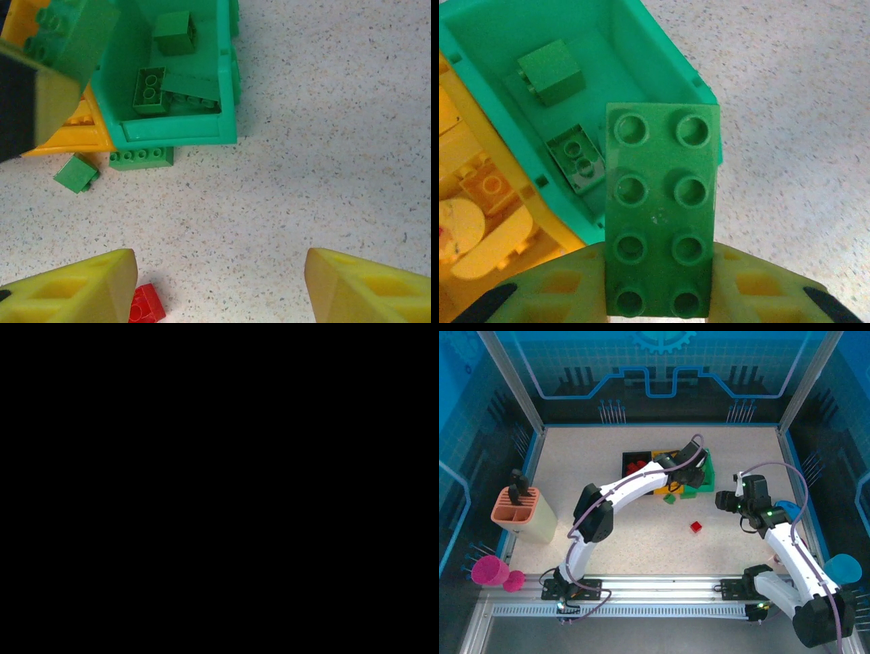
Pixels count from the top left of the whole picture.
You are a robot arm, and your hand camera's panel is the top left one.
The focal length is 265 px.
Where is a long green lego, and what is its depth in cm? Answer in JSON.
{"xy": [141, 158], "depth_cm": 25.8}
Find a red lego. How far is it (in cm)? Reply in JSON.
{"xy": [146, 304], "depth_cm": 21.8}
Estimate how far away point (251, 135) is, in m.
0.264
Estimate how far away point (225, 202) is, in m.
0.250
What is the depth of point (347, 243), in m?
0.217
